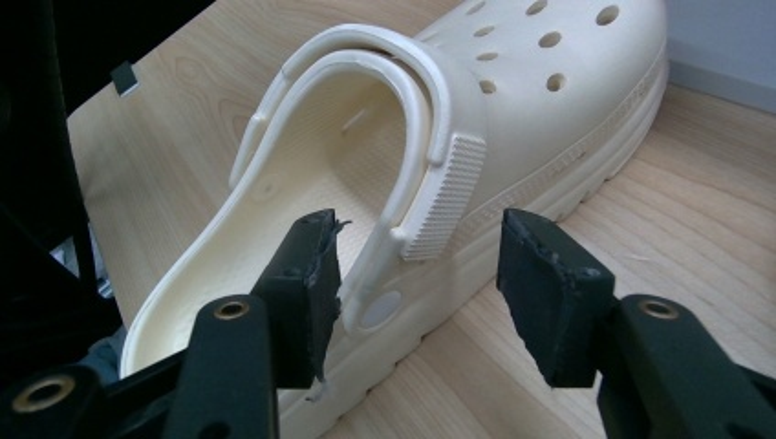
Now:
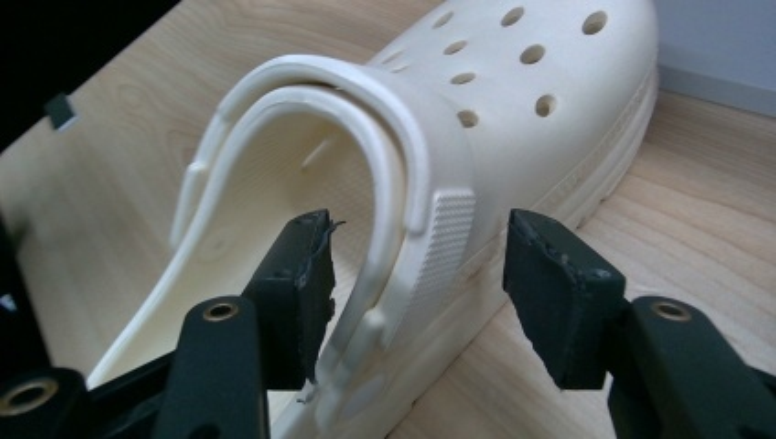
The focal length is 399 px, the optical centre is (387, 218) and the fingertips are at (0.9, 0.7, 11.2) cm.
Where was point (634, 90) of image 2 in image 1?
[639, 77]
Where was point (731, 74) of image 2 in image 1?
[738, 71]
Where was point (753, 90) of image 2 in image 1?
[757, 87]
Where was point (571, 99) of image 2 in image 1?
[580, 79]
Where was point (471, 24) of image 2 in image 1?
[499, 12]
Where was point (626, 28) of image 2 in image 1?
[636, 22]
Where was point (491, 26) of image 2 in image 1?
[517, 14]
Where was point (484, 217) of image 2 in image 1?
[492, 171]
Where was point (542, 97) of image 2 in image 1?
[554, 75]
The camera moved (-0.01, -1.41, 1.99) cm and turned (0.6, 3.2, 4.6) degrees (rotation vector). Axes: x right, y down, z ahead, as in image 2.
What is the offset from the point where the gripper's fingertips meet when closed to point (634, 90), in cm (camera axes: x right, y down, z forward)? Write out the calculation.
In image 1: (639, 77)
Lens distortion: small
Corrected for the turn = (639, 77) rotated by (-0.6, -3.2, -4.6) degrees = (597, 68)
Parallax in x = 597 - 634 = -37 px
Pixels from centre = 597 - 387 = 210 px
Depth = (focal length * move right - pixels from centre * move ahead) / parallax = (399 * (-0.01) - 210 * 1.99) / (-37) = (-3.99 - 417.9) / (-37) = -421.89 / (-37) = 11.4 cm
Right of the camera = (x - centre x) * depth / focal length = (634 - 387) * 11.4 / 399 = 7.1 cm
Down from the camera = (y - centre y) * depth / focal length = (90 - 218) * 11.4 / 399 = -3.7 cm
From the fingertips = (right, down, depth) - fingertips = (7.1, -3.7, 11.4) - (0.9, 0.7, 11.2) = (6.2, -4.4, 0.2) cm
If I closed now, would that point be between the fingertips? no
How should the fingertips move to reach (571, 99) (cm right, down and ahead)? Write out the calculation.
In image 1: (580, 79)
Lens distortion: small
Corrected for the turn = (580, 79) rotated by (-0.6, -3.2, -4.6) degrees = (541, 73)
Parallax in x = 541 - 571 = -30 px
Pixels from centre = 541 - 387 = 154 px
Depth = (focal length * move right - pixels from centre * move ahead) / parallax = (399 * (-0.01) - 154 * 1.99) / (-30) = (-3.99 - 306.46) / (-30) = -310.45 / (-30) = 10.3 cm
Right of the camera = (x - centre x) * depth / focal length = (571 - 387) * 10.3 / 399 = 4.7 cm
Down from the camera = (y - centre y) * depth / focal length = (99 - 218) * 10.3 / 399 = -3.1 cm
From the fingertips = (right, down, depth) - fingertips = (4.7, -3.1, 10.3) - (0.9, 0.7, 11.2) = (3.8, -3.8, -0.9) cm
If I closed now, would that point be between the fingertips? no
